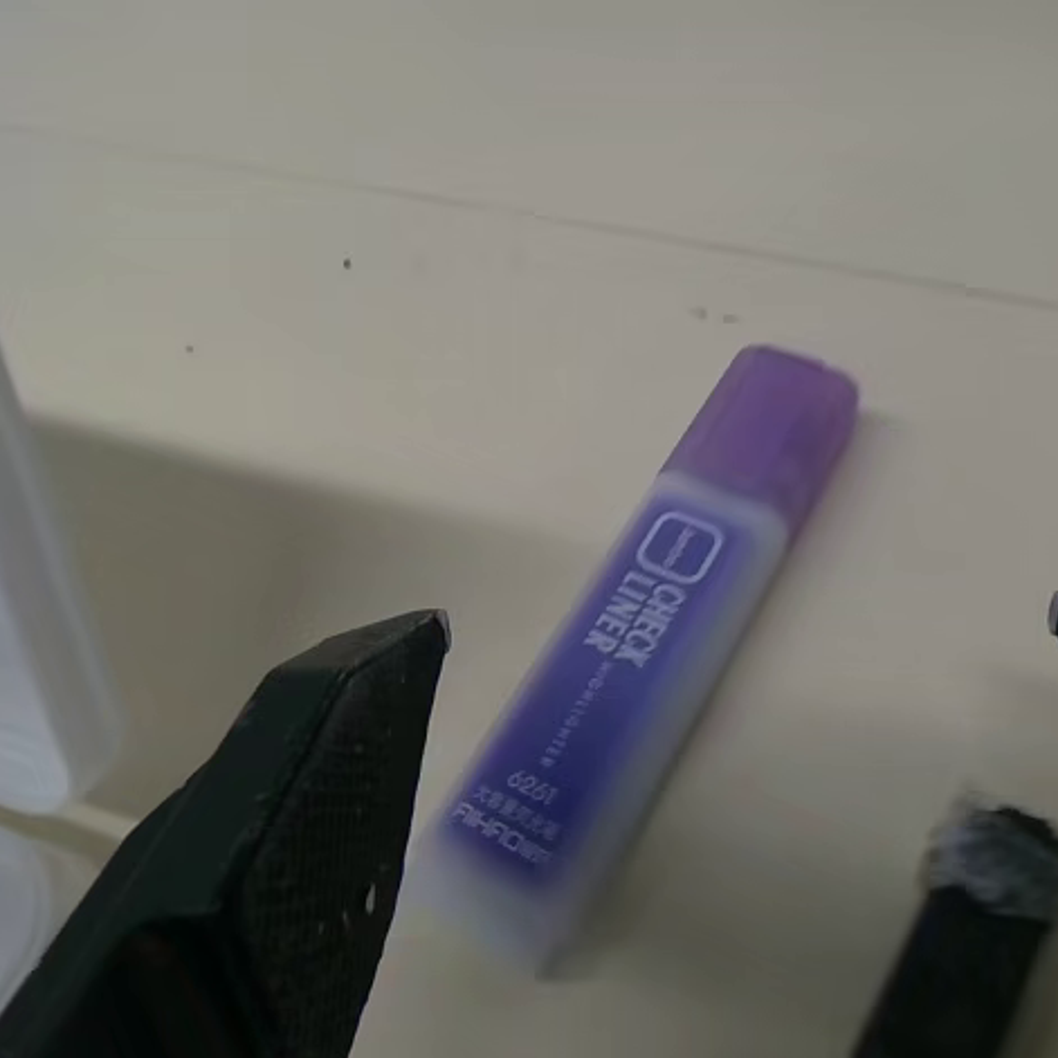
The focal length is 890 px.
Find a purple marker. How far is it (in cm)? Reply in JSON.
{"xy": [645, 666], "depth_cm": 13.6}
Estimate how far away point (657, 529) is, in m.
0.150
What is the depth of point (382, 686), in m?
0.082
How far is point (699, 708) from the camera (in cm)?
15.4
